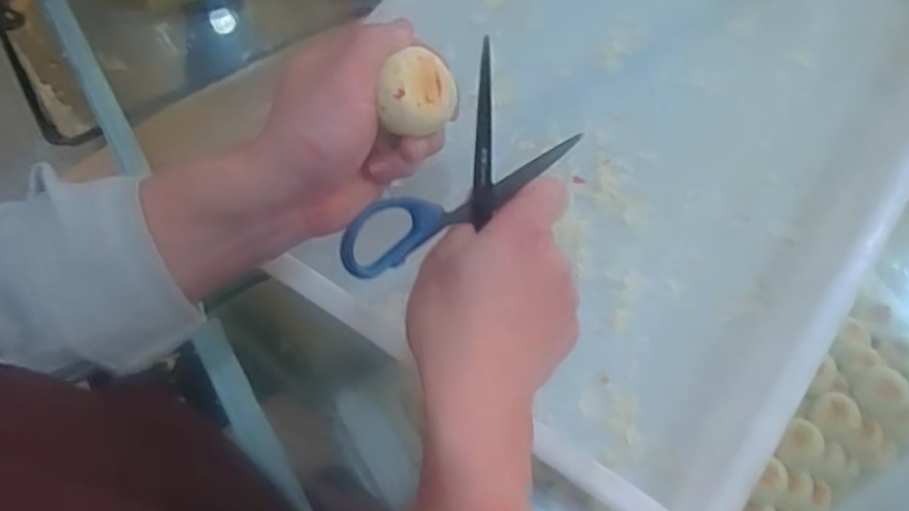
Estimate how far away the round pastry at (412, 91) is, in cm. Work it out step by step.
Edges: (417, 44), (417, 139)
Real span ~ 5.0 cm
Span in the image = 139 - 44 = 95 px
Focal length ~ 690 px
Distance = focal length * real span / span in the image = 690 * 5.0 / 95 = 36.3 cm
